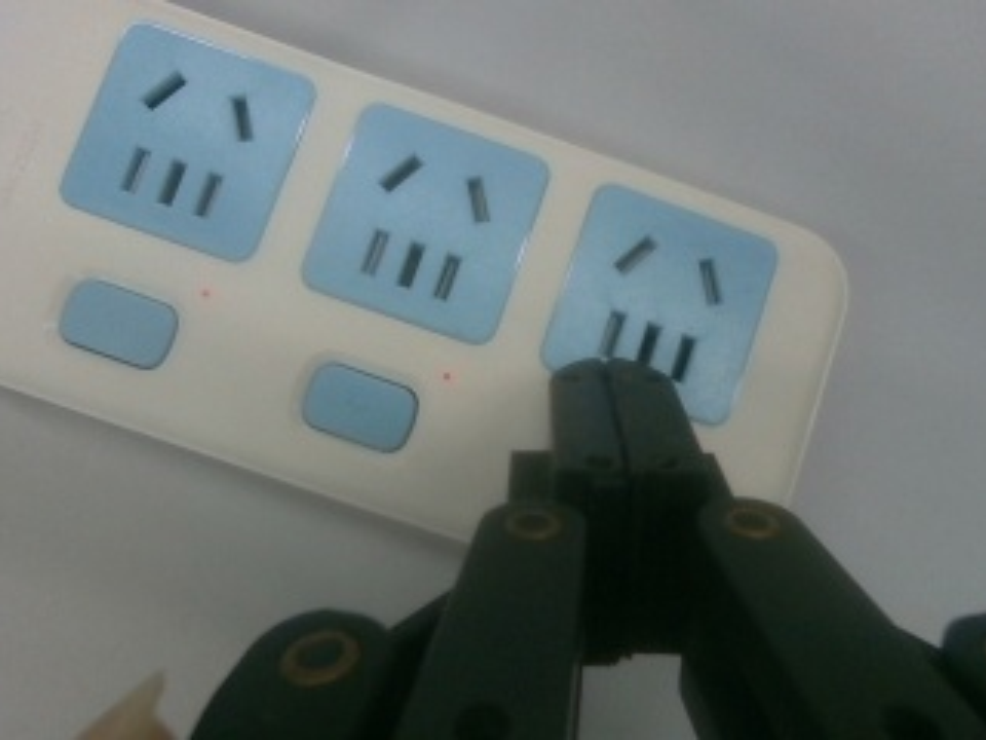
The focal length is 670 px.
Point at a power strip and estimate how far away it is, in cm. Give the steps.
Pixel: (238, 248)
Endpoints: (276, 475), (408, 89)
Apparent span = √((408 − 276)² + (475 − 89)²) = 408 px
Physical span ≈ 6.8 cm
Depth = focal length × physical span ÷ apparent span = 670 × 6.8 ÷ 408 = 11.2 cm
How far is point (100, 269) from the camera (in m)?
0.109
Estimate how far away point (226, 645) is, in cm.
13.3
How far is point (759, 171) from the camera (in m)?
0.148
